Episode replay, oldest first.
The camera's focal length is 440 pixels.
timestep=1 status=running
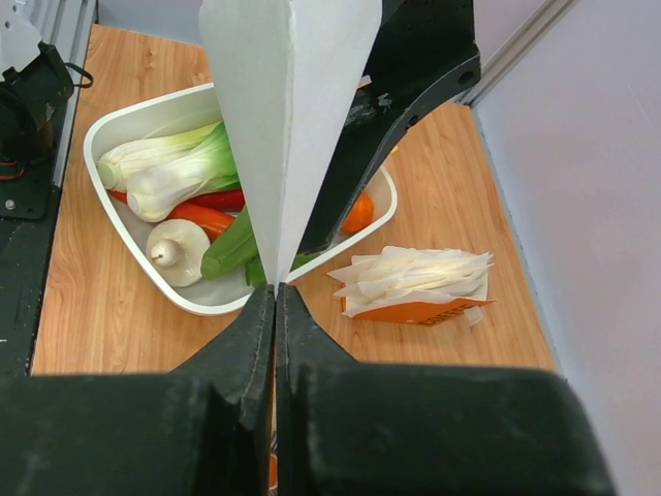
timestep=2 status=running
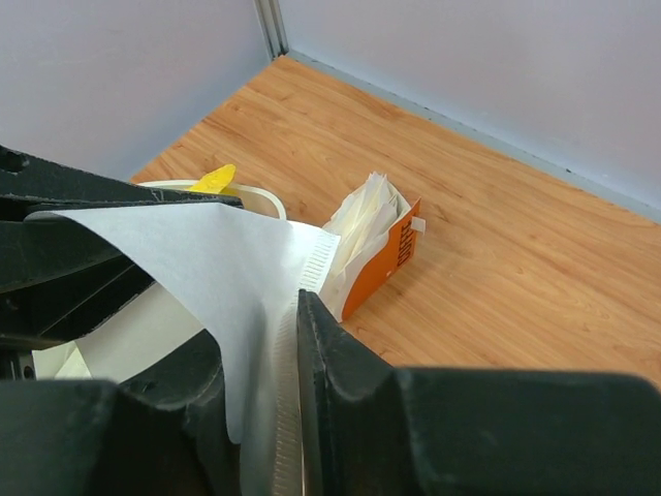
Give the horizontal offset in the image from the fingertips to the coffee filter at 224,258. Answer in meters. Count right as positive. -0.010
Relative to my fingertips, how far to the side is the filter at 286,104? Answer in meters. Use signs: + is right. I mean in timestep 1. 0.010
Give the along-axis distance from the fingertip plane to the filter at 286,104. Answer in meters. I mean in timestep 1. 0.052
